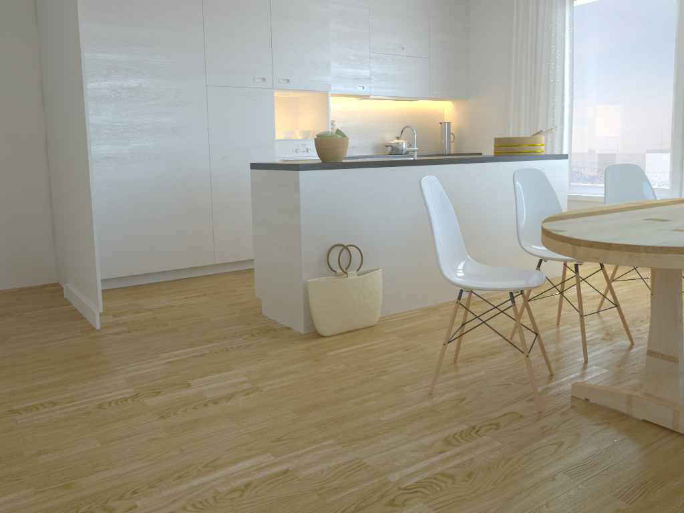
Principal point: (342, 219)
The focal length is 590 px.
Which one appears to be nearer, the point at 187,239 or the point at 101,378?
the point at 101,378

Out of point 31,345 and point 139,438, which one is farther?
point 31,345

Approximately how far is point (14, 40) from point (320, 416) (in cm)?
387

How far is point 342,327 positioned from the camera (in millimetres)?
3283

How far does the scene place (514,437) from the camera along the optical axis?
2.09m

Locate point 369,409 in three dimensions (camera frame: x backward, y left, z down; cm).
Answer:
(-234, -11, 75)

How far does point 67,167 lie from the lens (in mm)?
3907

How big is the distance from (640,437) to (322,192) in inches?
75.5

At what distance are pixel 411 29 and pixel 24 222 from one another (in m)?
4.06

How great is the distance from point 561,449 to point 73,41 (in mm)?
3254

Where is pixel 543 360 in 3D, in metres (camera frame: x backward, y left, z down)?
(-2.83, -0.96, 0.68)

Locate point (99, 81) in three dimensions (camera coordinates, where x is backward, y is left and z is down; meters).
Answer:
(-4.27, 1.75, -0.99)

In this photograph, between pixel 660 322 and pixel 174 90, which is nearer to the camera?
pixel 660 322

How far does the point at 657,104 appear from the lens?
5.06 metres

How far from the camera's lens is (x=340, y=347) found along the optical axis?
3079mm

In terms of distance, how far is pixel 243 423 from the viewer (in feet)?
7.33

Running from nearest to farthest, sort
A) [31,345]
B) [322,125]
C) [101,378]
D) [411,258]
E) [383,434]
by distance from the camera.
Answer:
[383,434] → [101,378] → [31,345] → [411,258] → [322,125]

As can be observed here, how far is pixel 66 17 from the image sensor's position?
3.54 m

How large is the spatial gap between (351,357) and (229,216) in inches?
92.5

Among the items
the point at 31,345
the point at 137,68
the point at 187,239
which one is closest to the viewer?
the point at 31,345

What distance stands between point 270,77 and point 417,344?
2.87 metres

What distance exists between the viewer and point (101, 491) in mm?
1807

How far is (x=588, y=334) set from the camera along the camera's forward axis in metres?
3.19
